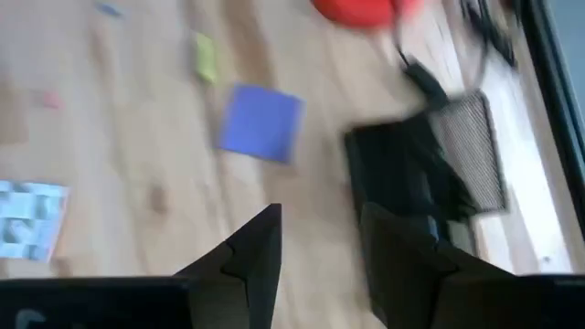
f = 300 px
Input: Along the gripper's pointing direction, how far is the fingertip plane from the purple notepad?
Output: 8.8 in.
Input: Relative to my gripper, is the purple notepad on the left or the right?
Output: Left.
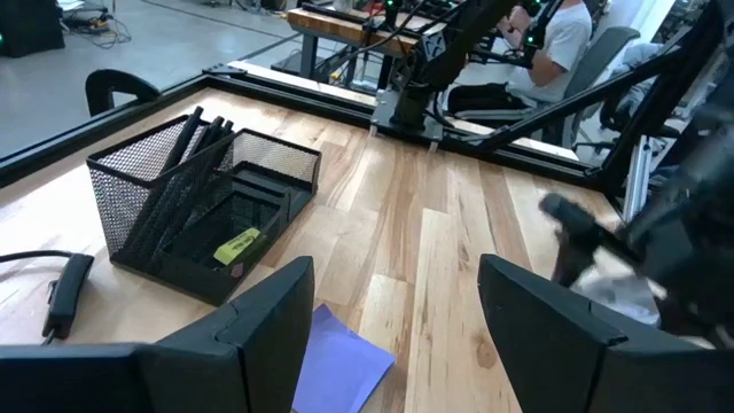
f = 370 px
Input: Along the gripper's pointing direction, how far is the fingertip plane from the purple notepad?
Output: 5.0 in.
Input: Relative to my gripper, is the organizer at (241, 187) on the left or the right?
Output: Left.
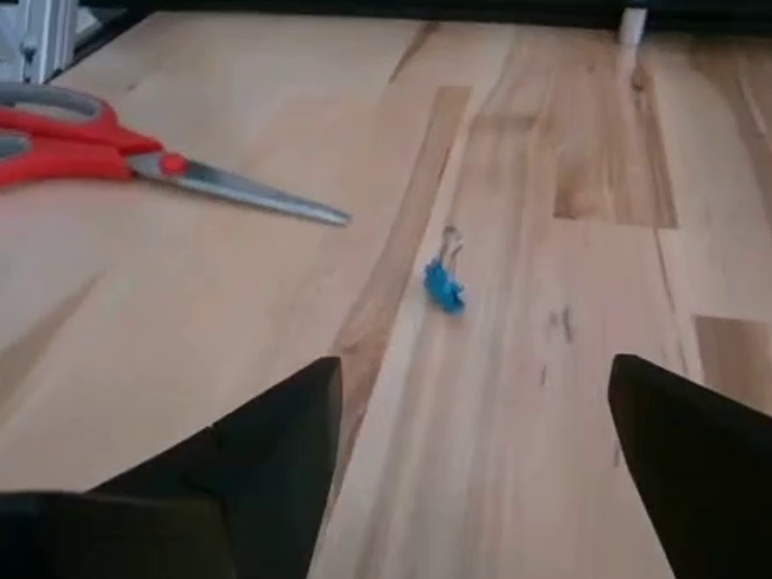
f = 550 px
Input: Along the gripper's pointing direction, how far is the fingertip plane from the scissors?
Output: 5.3 in.
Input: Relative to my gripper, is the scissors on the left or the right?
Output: Left.
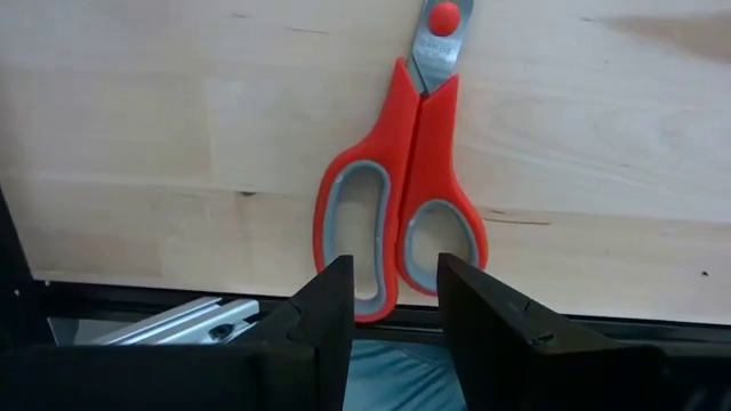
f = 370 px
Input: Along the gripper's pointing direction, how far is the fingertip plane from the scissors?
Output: 1.9 in.
